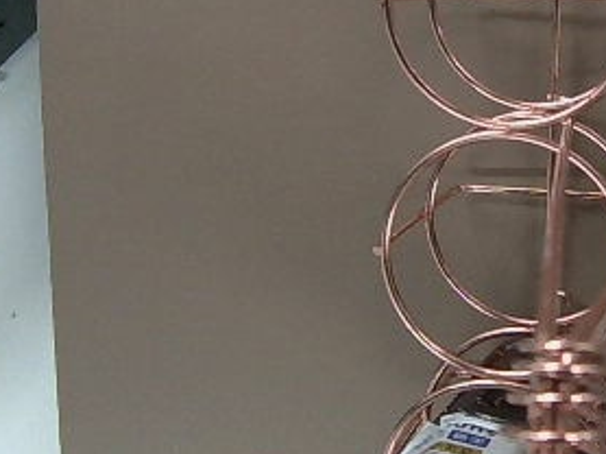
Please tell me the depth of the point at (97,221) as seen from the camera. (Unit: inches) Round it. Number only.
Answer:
20
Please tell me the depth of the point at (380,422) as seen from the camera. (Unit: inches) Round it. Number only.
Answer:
19
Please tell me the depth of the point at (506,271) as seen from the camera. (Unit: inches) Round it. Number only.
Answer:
18
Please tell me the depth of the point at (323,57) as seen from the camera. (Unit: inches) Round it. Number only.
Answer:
18
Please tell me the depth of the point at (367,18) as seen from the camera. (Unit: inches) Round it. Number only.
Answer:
18
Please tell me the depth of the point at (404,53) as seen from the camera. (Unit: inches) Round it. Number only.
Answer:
18
